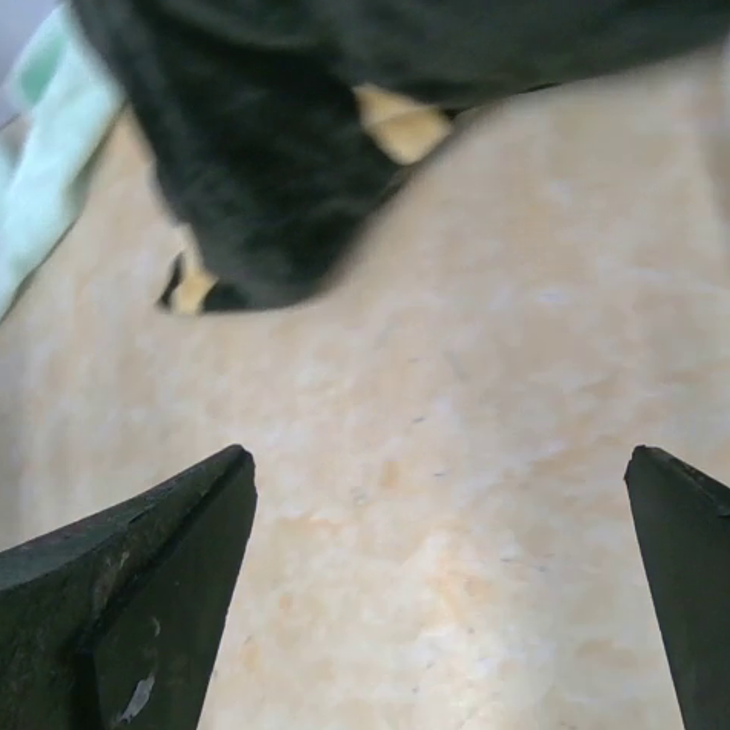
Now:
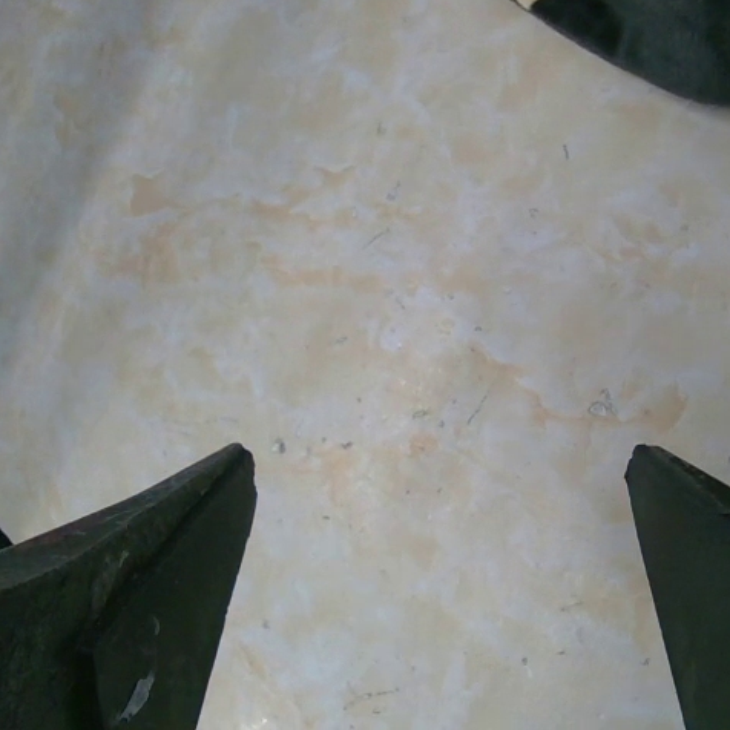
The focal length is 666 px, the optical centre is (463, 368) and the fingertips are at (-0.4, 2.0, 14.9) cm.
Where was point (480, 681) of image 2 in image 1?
out of view
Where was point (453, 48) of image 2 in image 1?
[179, 360]
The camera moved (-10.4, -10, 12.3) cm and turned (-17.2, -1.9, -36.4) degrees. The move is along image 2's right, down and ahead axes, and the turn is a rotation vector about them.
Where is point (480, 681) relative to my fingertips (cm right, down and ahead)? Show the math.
In image 1: out of view, so can't triangulate
Depth: about 28.5 cm
Right of the camera = (x - centre x) * depth / focal length = (480 - 463) * 28.5 / 666 = 0.7 cm
Down from the camera = (y - centre y) * depth / focal length = (681 - 368) * 28.5 / 666 = 13.4 cm
From the fingertips = (right, down, depth) - fingertips = (0.7, 13.4, 28.5) - (-0.4, 2.0, 14.9) = (1.1, 11.4, 13.6) cm
Between the fingers? no
